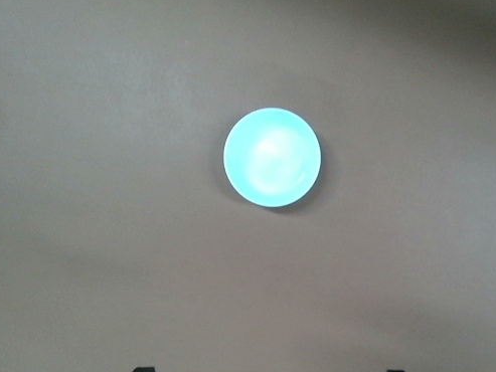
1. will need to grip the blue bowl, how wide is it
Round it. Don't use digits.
Twelve centimetres
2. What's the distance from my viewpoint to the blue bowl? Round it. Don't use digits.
Fifty-two centimetres
